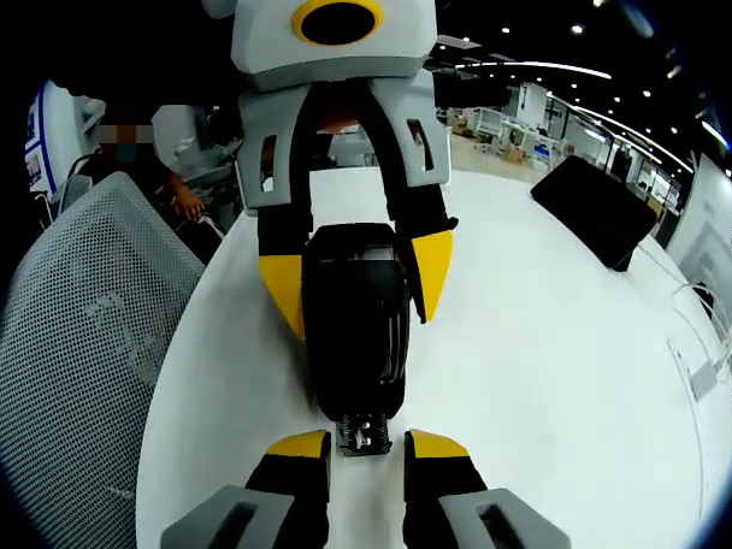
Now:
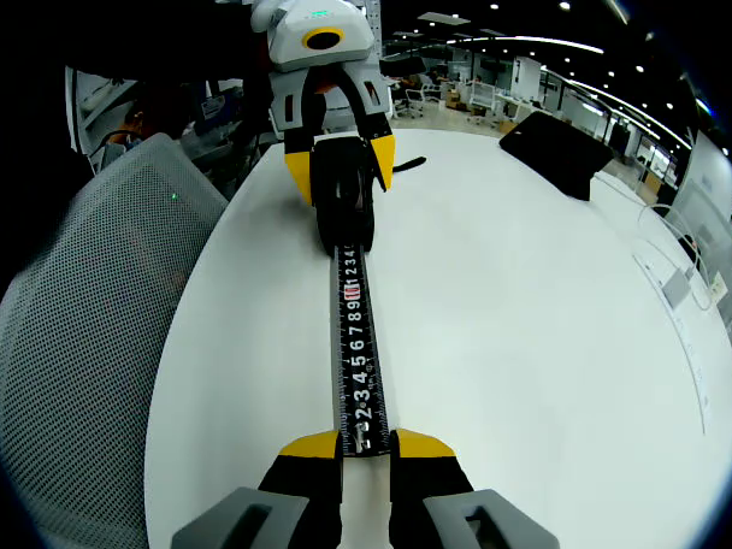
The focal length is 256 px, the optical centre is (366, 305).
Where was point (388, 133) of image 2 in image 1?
[443, 225]
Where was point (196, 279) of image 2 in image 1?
[162, 406]
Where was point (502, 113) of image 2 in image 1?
[508, 141]
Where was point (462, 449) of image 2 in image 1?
out of view
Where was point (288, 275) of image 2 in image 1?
hidden
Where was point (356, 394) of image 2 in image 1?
out of view
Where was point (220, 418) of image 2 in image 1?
out of view
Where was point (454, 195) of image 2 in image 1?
[501, 294]
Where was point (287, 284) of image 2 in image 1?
hidden
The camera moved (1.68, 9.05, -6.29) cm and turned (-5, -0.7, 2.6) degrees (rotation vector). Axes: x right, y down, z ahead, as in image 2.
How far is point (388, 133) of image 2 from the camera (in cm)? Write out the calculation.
Match in image 1: (443, 225)
Lens distortion: too large to triangulate
Depth by eye ~ 17.5 cm
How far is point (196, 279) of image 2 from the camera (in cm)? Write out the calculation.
Match in image 1: (162, 406)
Lens distortion: too large to triangulate
Depth by eye ~ 19.9 cm
